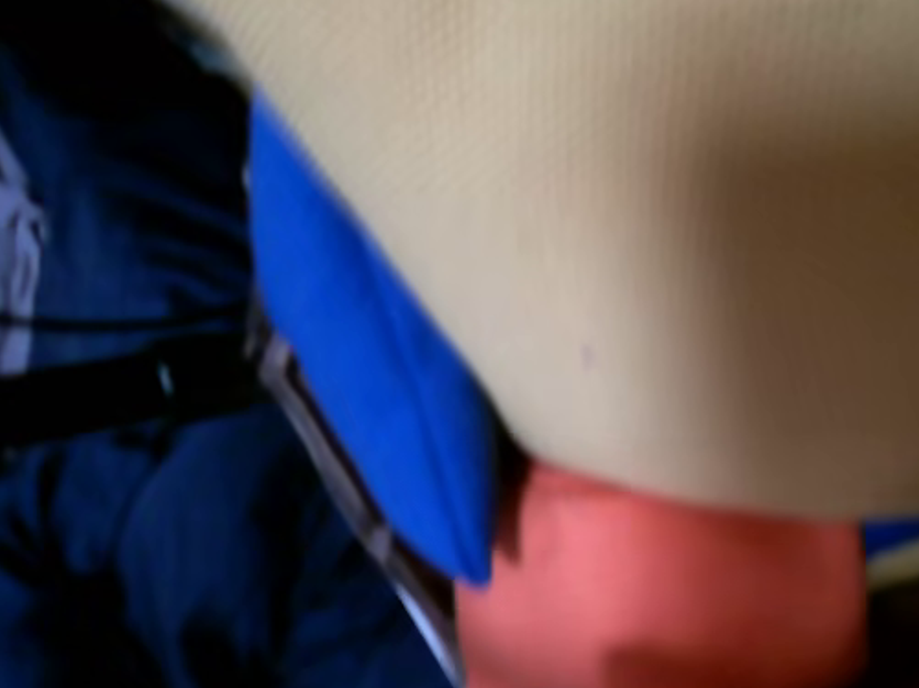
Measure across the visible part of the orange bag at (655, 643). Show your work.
Physical size ≈ 6.9 cm
Edge pixels: (457, 605), (846, 680)
Apparent size = √((846 − 457)² + (680 − 605)²) = 396 px
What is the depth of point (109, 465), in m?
0.52
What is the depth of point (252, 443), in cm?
42.3
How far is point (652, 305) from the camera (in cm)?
7.2
